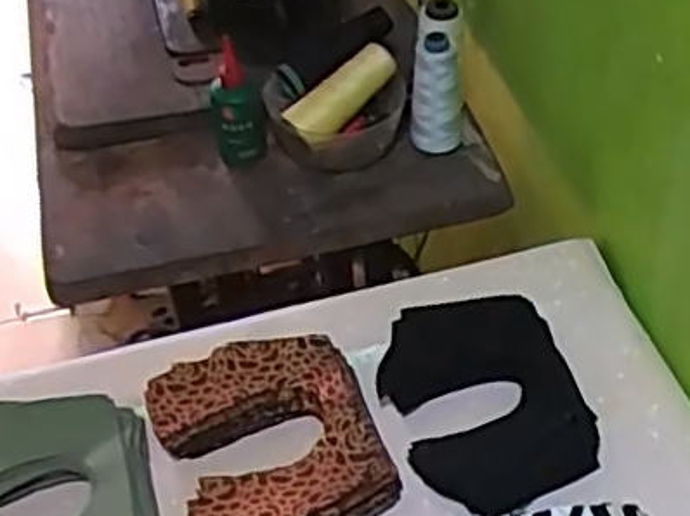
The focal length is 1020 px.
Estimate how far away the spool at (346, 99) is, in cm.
88.9
